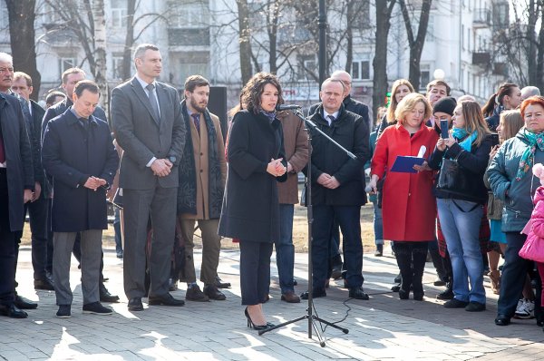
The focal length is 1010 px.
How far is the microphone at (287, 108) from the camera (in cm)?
793.8
